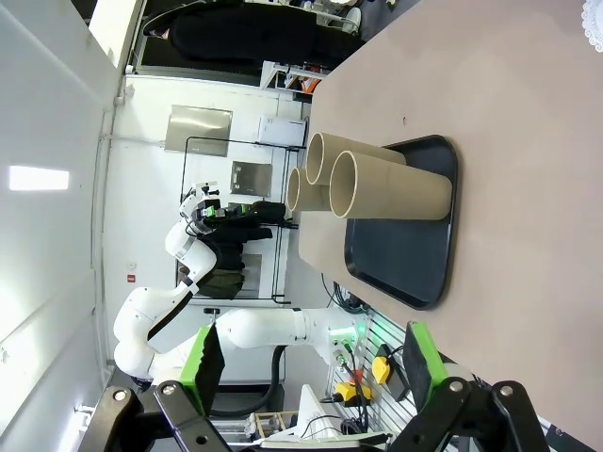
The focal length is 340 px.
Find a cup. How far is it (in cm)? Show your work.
Position in the image: (371, 187)
Endpoints: (389, 218), (391, 162)
Span in pixels = √((391 − 389)² + (218 − 162)²) = 56 px
Actual span ≈ 7.1 cm
Distance = focal length × actual span ÷ span in pixels = 340 × 7.1 ÷ 56 = 43.1 cm
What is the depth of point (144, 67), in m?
3.840
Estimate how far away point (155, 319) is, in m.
0.952
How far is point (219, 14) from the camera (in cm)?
189.0
